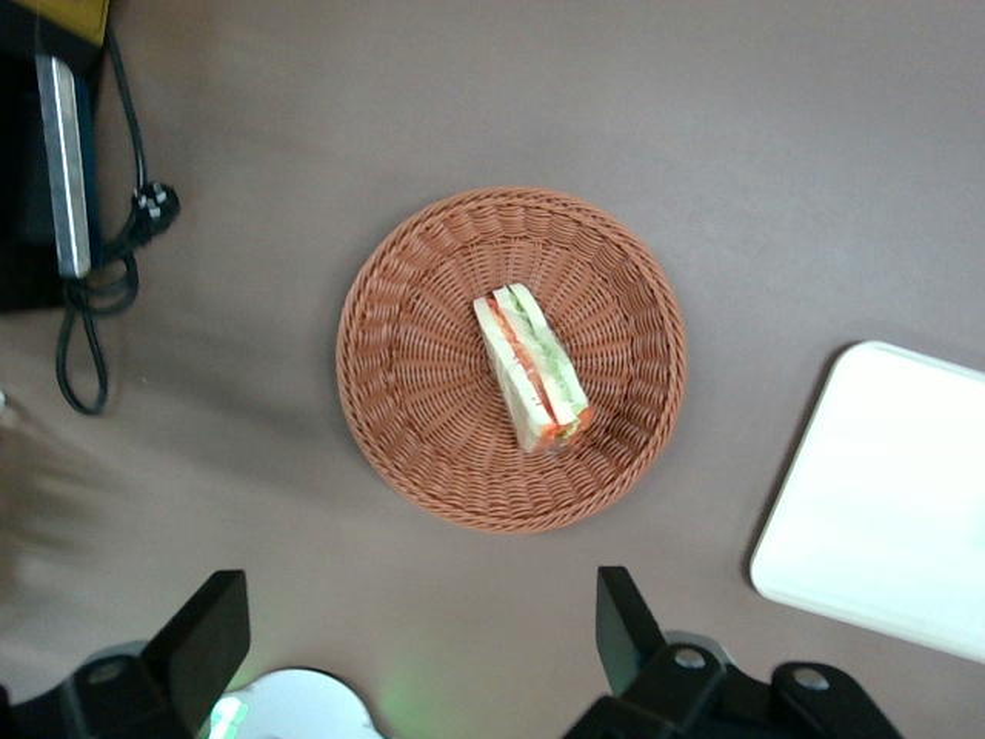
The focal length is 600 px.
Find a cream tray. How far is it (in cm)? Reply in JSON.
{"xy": [893, 510], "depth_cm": 56.8}
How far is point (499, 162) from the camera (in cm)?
52.0
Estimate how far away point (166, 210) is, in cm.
52.0
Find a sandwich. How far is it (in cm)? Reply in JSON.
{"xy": [531, 368], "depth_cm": 45.5}
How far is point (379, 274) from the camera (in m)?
0.491
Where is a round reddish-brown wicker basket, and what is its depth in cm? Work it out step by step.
Position in the image: (410, 417)
Opposite edges: (336, 360), (685, 360)
Size in pixels = 685 - 336 = 349 px
Actual size ≈ 29.1 cm
Depth = focal length · actual size / size in pixels = 600 · 29.1 / 349 = 50.0 cm
